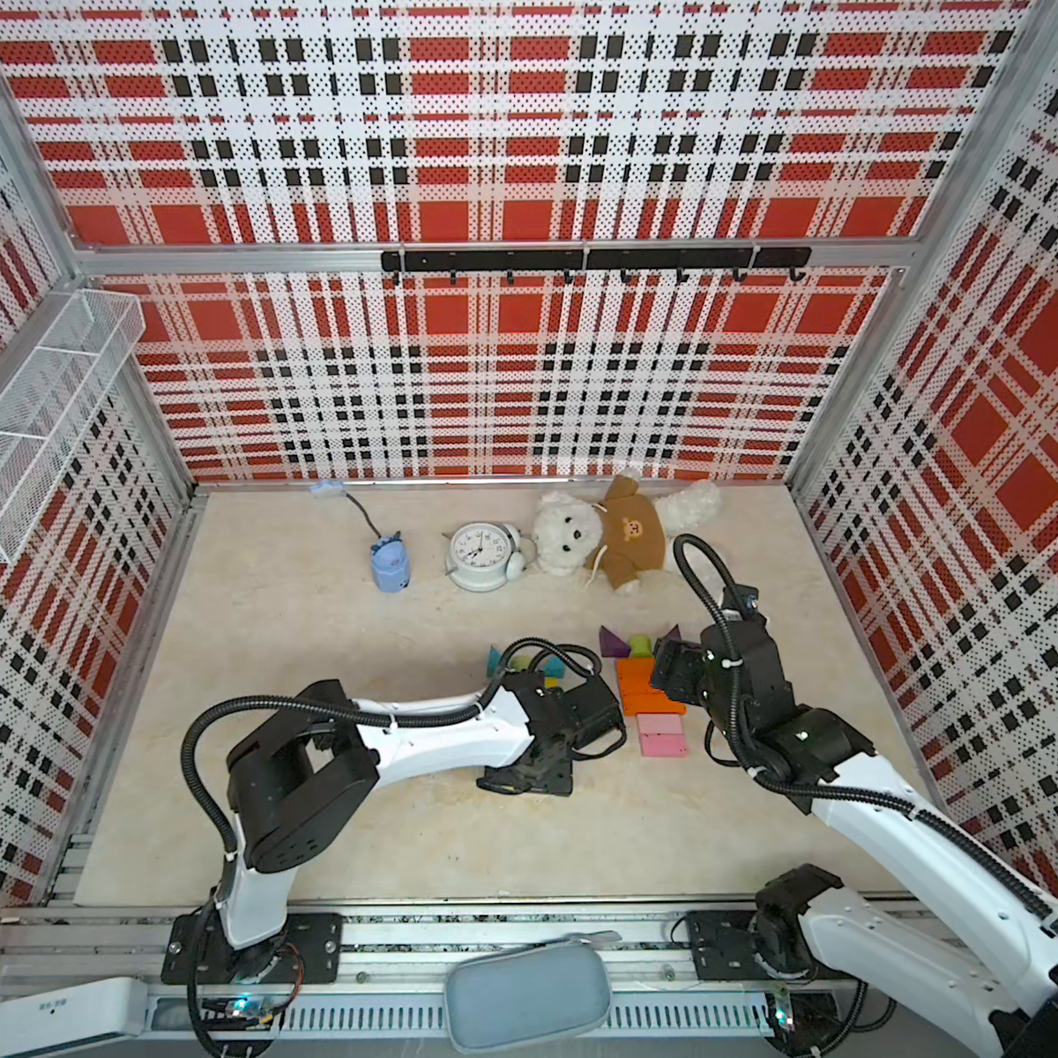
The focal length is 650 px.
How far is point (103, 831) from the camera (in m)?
0.85
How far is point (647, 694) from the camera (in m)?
0.95
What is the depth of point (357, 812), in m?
0.48
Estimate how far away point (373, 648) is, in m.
1.01
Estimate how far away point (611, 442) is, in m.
1.24
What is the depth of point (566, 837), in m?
0.84
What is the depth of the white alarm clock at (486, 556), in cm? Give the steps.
Edges: (446, 556), (525, 556)
Physical span ~ 13.0 cm
Span in pixels = 525 - 446 = 79 px
Depth = focal length * physical span / span in pixels = 650 * 13.0 / 79 = 107.0 cm
